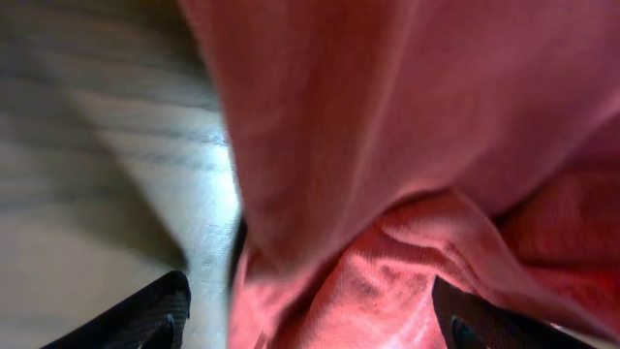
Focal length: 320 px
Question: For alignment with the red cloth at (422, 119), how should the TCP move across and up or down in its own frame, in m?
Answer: Shift it 0.03 m right and 0.05 m up.

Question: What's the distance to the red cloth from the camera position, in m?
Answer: 0.07 m or so.

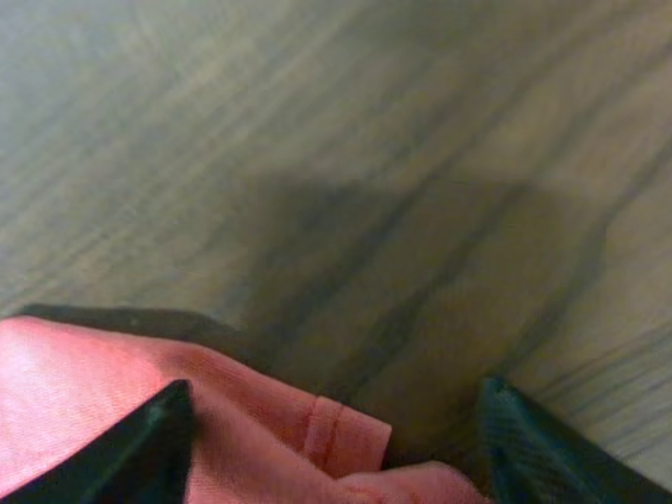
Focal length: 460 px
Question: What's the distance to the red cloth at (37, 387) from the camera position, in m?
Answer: 0.12 m or so.

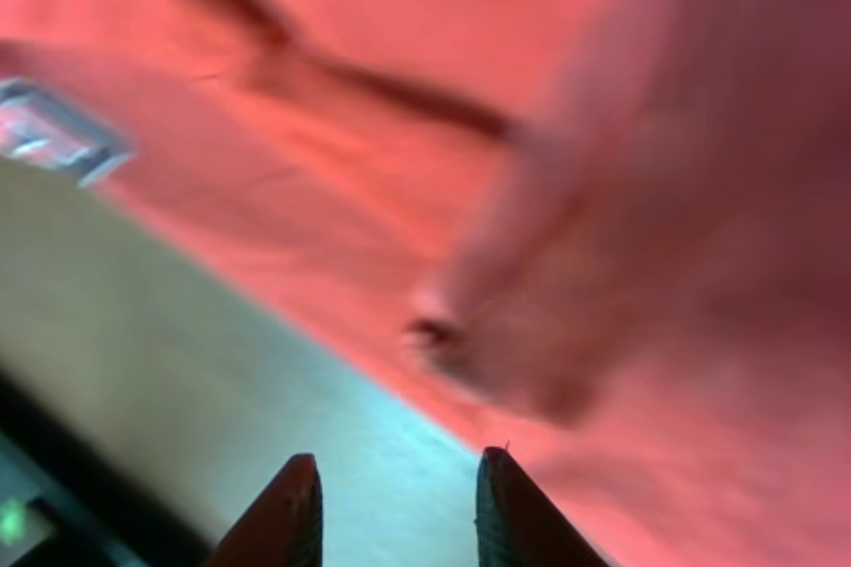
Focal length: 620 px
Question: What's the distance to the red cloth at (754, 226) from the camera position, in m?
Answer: 0.11 m or so.

